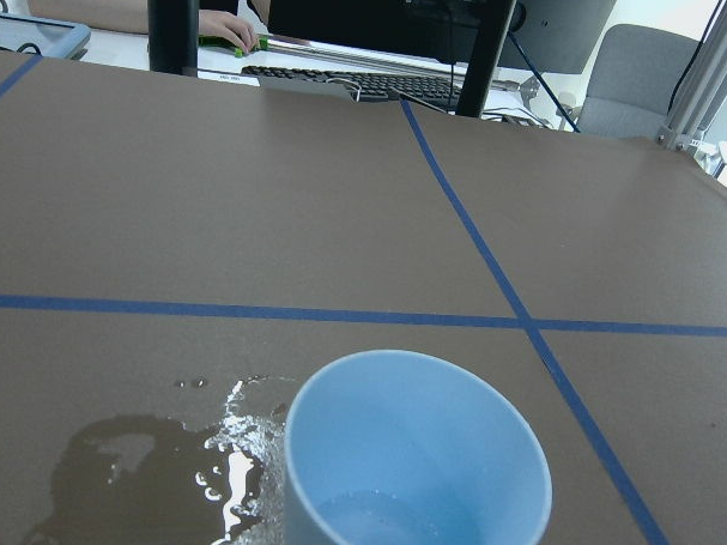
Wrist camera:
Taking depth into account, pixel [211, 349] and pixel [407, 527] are 5.4 inches apart.
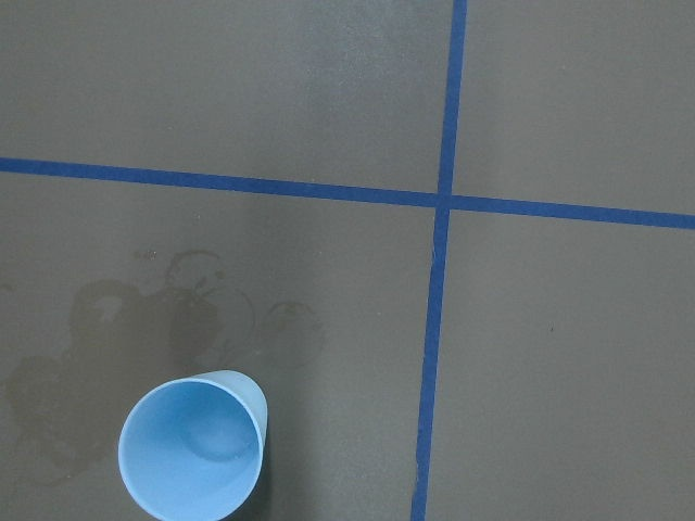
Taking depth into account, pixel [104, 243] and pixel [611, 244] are 14.0 inches apart.
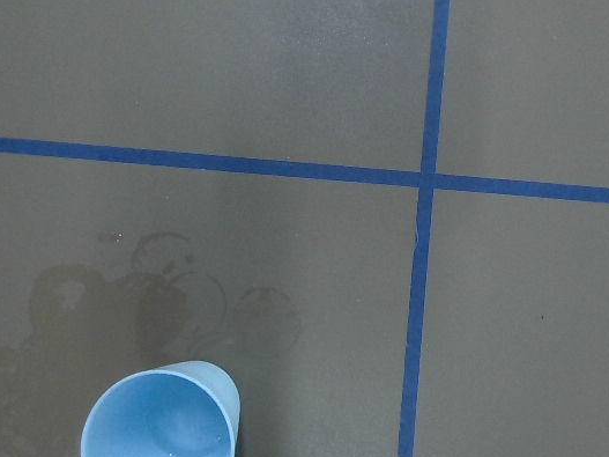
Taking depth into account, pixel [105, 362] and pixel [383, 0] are 11.9 inches apart.
